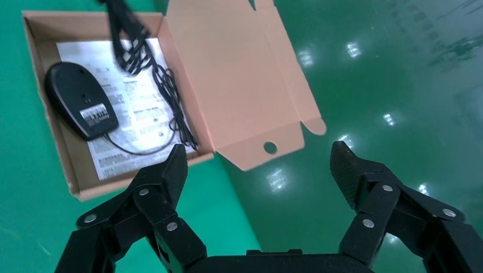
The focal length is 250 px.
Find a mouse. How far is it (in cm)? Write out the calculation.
Location: (79, 104)
Edge pixels: (62, 118), (100, 85)
Size in the image = sqrt((100 - 62)^2 + (118 - 85)^2) = 50 px
Physical size: about 6.4 cm
Depth = focal length * physical size / size in the image = 250 * 6.4 / 50 = 32.0 cm
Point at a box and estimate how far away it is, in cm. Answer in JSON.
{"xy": [34, 57], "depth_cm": 31.5}
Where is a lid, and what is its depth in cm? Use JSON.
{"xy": [258, 154], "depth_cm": 40.3}
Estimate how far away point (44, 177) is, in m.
0.307
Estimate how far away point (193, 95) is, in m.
0.379
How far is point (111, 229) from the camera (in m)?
0.092
